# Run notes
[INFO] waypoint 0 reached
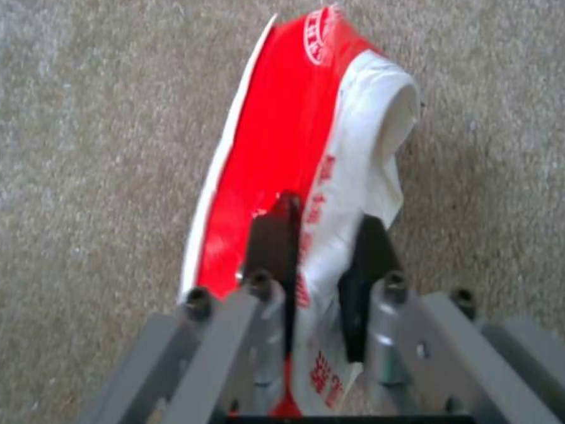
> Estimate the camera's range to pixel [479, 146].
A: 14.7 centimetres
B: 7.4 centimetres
A
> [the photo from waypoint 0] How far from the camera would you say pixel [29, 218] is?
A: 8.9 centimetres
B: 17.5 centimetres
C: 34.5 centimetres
B
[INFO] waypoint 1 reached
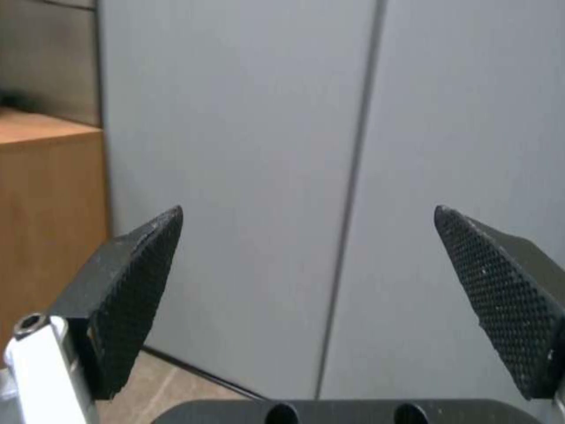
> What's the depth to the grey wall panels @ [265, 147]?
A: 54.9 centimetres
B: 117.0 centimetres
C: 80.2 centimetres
A
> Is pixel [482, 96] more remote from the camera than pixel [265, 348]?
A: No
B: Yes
A
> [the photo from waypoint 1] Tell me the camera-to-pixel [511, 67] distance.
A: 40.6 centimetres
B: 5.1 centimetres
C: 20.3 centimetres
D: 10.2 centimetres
A
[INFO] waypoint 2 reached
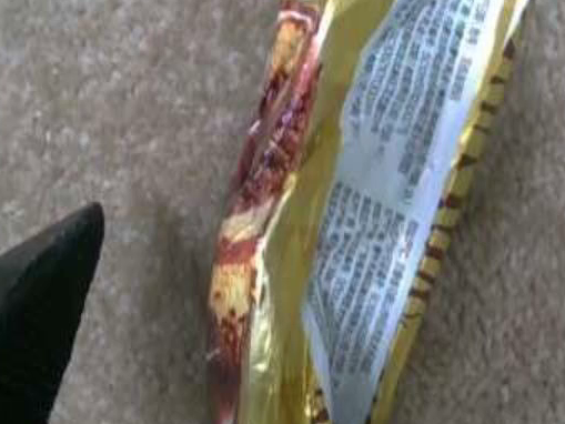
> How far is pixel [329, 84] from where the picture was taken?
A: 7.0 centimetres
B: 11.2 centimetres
B
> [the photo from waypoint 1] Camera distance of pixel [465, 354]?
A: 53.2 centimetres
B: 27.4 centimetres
A
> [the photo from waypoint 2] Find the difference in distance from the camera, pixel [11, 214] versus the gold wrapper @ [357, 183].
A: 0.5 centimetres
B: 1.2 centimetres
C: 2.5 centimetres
C
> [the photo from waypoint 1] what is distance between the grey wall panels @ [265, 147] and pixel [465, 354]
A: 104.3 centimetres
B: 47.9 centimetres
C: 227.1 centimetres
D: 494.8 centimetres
B
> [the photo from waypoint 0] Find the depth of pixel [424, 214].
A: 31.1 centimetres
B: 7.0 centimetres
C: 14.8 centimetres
C
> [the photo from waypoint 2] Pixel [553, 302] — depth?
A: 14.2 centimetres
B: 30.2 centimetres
A
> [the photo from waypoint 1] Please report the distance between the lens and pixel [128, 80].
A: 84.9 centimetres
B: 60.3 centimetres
B
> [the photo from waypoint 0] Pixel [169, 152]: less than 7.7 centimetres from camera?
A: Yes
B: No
B
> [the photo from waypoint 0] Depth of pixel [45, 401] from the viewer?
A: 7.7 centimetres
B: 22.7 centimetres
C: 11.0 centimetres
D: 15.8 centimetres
D
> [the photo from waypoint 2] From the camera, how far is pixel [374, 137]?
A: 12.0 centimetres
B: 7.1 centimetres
A
